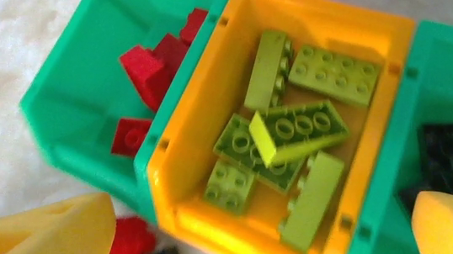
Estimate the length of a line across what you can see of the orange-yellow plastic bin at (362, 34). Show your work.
True span: about 12.1 cm
Edges: (180, 102), (375, 161)
Apparent span = sqrt((375 - 180)^2 + (161 - 102)^2) = 204 px
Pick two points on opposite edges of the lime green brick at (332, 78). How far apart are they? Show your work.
True span: about 3.3 cm
Edges: (327, 94), (341, 55)
Apparent span = sqrt((341 - 327)^2 + (94 - 55)^2) = 41 px
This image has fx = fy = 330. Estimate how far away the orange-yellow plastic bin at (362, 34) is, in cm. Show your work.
Distance = focal length * true span / apparent span = 330 * 12.1 / 204 = 19.6 cm
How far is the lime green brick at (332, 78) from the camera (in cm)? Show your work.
Distance = focal length * true span / apparent span = 330 * 3.3 / 41 = 26.6 cm
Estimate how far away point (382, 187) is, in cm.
16.9
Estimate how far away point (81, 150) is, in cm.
26.4
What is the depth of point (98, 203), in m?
0.085
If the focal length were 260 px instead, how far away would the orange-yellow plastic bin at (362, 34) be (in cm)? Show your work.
Distance = focal length * true span / apparent span = 260 * 12.1 / 204 = 15.4 cm
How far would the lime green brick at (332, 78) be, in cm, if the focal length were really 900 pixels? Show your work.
Distance = focal length * true span / apparent span = 900 * 3.3 / 41 = 72.4 cm
